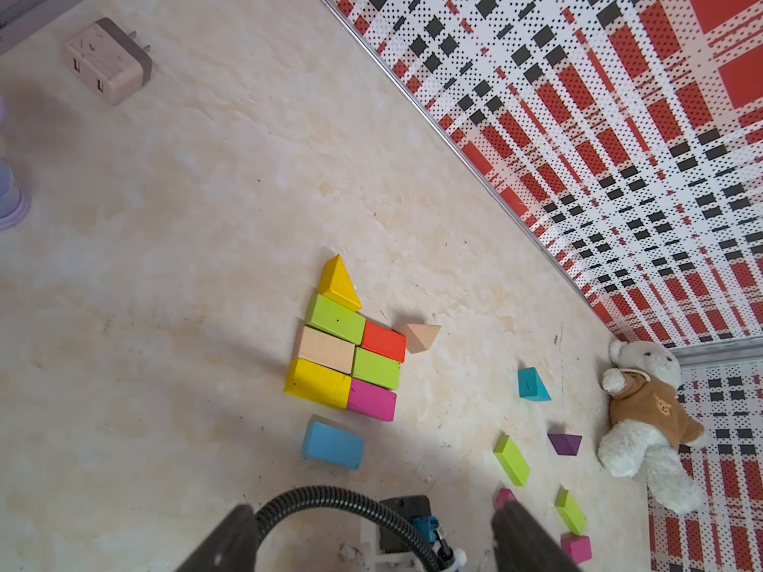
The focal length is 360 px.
how much to nudge the hand left or right for the yellow triangle at [336, 288]

I need to move sideways to line up with the yellow triangle at [336, 288], and the move is 3.8 cm to the left.

